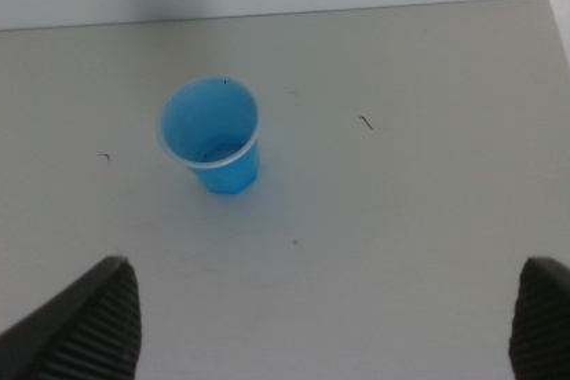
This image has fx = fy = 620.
**Question:** Does the cup @ (207, 124) lie closer than 90 centimeters to the tips of the claw?
**Answer:** yes

